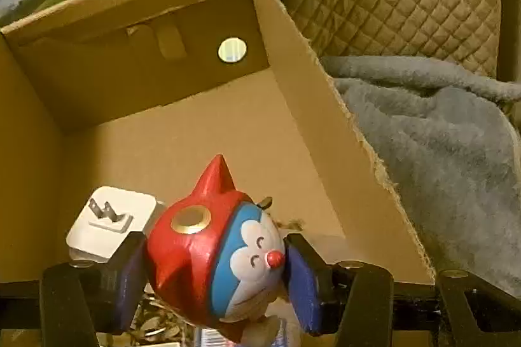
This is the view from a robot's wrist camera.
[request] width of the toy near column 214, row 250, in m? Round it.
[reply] 0.04 m.
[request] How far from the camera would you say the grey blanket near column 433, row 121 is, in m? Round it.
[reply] 0.63 m.
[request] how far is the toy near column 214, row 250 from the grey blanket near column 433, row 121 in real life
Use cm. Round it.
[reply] 60 cm.
